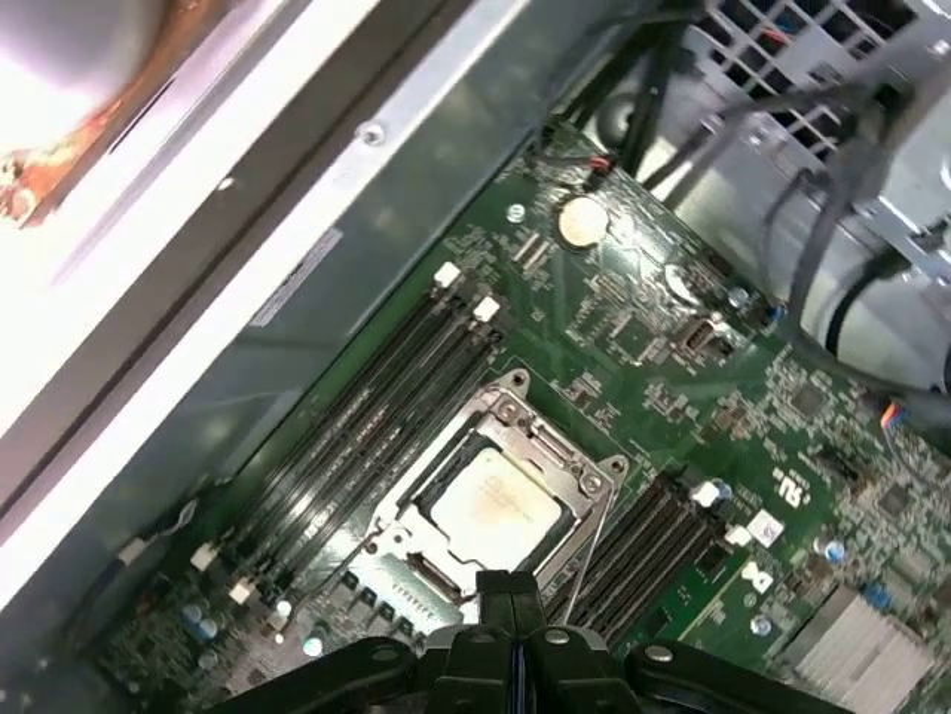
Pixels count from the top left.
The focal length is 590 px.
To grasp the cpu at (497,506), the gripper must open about 43 mm.
